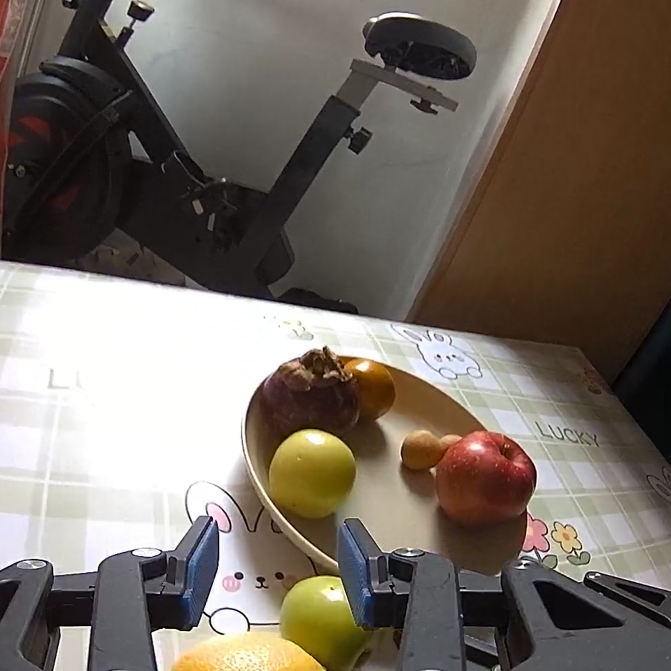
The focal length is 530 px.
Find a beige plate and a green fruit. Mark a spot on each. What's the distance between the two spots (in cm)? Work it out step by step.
Beige plate: at (393, 500), depth: about 32.1 cm
Green fruit: at (312, 475), depth: about 26.8 cm
Offset across the image: about 6.0 cm
Depth offset = 32.1 - 26.8 = 5.3 cm
Straight-line distance = sqrt(offset across the image^2 + depth offset^2) = sqrt(6.0^2 + 5.3^2) = 8.0 cm
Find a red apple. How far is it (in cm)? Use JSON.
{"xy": [482, 478], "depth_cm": 28.2}
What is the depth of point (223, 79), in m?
1.102
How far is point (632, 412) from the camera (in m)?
0.621
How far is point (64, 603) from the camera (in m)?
0.091
